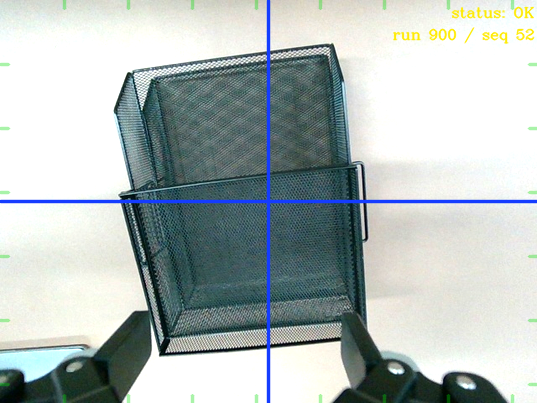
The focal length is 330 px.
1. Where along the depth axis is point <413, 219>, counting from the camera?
0.489 m
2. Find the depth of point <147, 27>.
0.436 m
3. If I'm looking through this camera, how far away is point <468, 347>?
0.537 m
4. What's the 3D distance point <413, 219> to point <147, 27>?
0.468 m
